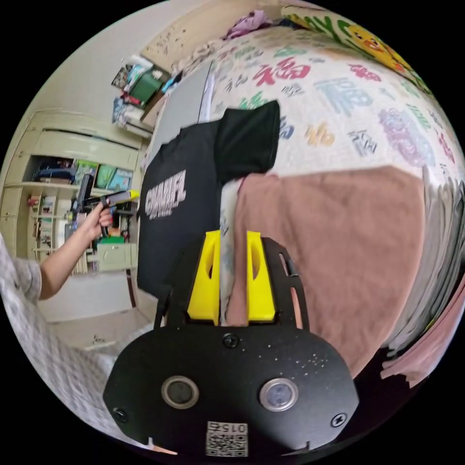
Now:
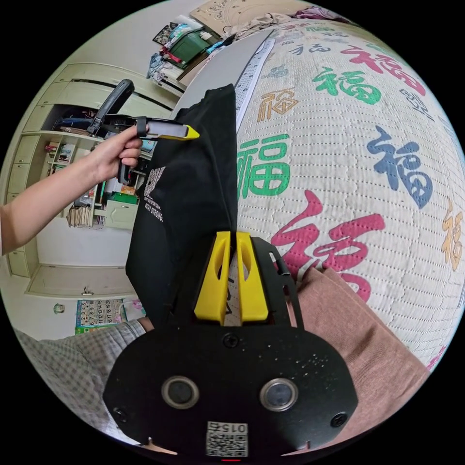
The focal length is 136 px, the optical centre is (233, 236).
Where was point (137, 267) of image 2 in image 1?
[149, 271]
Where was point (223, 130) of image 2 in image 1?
[196, 152]
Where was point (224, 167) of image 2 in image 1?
[202, 170]
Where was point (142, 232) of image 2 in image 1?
[149, 239]
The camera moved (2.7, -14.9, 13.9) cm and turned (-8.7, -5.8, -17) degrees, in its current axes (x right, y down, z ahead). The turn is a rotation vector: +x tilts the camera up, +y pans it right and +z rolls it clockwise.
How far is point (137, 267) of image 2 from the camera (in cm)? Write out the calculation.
In image 1: (149, 271)
Lens distortion: too large to triangulate
Depth by eye: about 42.5 cm
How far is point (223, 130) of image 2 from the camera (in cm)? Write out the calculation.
In image 1: (196, 152)
Lens distortion: too large to triangulate
Depth by eye: about 19.1 cm
